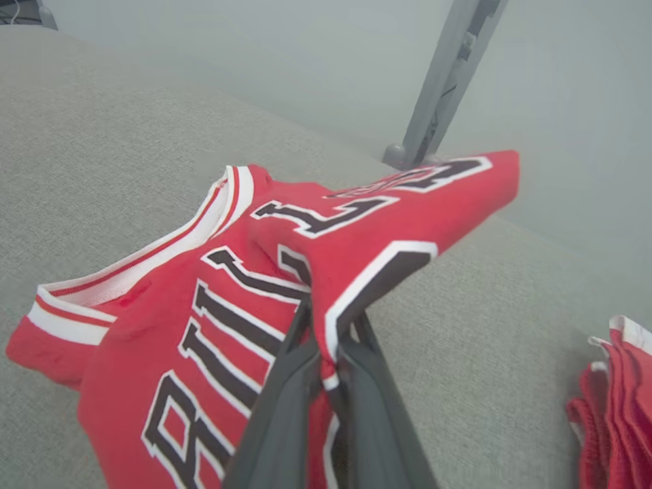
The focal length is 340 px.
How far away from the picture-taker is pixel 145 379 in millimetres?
119

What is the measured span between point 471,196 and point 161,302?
0.389 feet

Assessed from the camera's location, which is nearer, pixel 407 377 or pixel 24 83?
pixel 407 377

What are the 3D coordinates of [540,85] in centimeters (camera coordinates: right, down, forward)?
(31.3, -23.1, 49.7)

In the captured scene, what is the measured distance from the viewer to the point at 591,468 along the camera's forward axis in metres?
0.179

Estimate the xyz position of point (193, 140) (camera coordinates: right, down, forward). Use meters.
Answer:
(-0.133, -0.104, 0.342)

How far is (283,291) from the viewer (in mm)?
111

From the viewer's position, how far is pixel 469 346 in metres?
0.236

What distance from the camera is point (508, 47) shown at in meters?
0.490

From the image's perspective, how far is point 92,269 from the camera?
8.88 inches

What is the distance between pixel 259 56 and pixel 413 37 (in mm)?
297

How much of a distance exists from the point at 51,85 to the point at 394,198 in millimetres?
475

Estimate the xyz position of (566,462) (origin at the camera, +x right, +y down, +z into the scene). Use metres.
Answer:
(0.152, 0.137, 0.194)

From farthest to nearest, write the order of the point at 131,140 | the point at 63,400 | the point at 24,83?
the point at 24,83, the point at 131,140, the point at 63,400

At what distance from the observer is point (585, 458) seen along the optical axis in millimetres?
184

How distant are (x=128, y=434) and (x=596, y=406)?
260 millimetres

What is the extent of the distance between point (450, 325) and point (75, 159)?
345 mm

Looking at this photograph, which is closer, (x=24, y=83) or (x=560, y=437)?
(x=560, y=437)

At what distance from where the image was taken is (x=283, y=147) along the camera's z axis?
0.368m

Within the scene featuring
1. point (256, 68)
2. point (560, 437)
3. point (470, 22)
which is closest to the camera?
point (560, 437)

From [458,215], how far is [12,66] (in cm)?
57.4

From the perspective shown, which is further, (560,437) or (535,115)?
(535,115)

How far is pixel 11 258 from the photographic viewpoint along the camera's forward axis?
22.3cm
